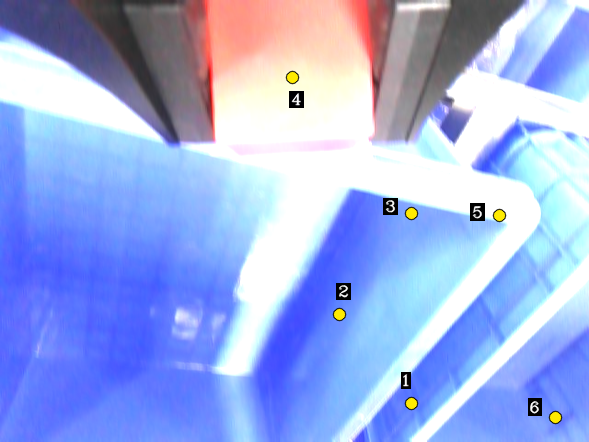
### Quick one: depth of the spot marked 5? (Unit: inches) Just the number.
9.9

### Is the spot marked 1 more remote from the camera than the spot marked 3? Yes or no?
yes

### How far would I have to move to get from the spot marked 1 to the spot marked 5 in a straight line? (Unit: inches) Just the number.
11.4

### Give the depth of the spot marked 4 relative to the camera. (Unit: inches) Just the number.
3.6

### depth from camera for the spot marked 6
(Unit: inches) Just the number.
25.6

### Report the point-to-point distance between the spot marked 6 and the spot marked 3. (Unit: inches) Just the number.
19.0

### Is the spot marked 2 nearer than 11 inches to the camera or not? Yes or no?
no

